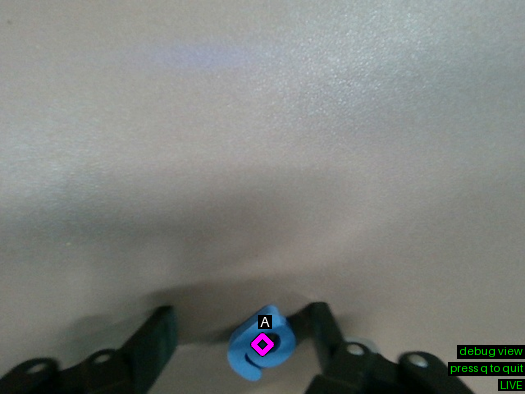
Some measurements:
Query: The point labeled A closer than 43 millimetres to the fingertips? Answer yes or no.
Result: yes
